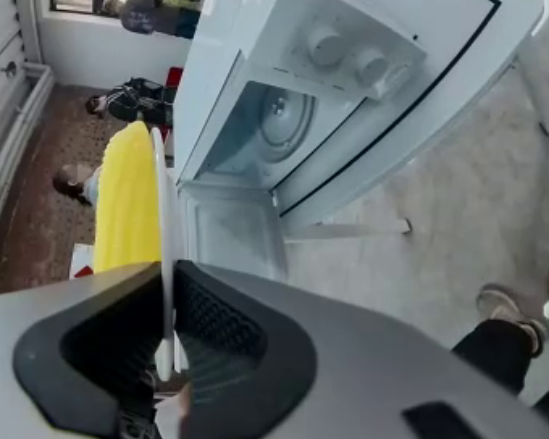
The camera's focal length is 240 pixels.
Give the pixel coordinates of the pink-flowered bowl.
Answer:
I don't see the pink-flowered bowl anywhere in the frame.
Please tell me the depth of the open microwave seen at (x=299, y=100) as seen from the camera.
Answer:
18.6 in
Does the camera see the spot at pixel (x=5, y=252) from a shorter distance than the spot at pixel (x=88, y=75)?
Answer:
yes
